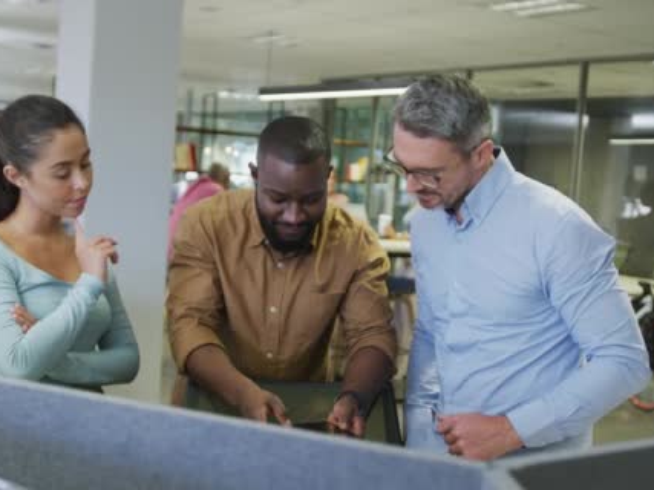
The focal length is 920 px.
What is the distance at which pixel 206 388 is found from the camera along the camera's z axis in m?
1.80

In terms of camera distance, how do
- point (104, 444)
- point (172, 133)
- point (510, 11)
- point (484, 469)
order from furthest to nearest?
1. point (510, 11)
2. point (172, 133)
3. point (104, 444)
4. point (484, 469)

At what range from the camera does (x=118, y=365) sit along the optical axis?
5.72 ft

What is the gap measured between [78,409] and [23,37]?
9.49 metres

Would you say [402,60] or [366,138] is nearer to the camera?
[402,60]

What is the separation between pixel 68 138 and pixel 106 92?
2.63 metres

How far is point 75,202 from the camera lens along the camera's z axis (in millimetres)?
1753

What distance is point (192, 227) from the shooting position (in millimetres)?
1885

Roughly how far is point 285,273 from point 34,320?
49 centimetres

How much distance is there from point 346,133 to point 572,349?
10084mm

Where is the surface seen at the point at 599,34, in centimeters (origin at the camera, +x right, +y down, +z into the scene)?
(203, -157, 683)

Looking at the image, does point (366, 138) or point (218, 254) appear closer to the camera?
point (218, 254)

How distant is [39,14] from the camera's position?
8035 mm

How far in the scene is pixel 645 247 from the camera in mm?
7711

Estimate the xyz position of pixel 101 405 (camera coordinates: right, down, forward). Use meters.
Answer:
(-0.22, 0.16, 0.89)

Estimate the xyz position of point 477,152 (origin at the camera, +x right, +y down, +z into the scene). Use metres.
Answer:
(0.26, -0.16, 1.58)

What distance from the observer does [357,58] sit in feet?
30.3

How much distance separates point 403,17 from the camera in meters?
6.80

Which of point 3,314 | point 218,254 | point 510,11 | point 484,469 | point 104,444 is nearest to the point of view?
point 484,469

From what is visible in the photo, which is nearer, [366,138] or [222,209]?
[222,209]

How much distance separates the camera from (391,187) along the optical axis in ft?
35.7

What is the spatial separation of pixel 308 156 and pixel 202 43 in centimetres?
760

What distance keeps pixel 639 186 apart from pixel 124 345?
6726 mm
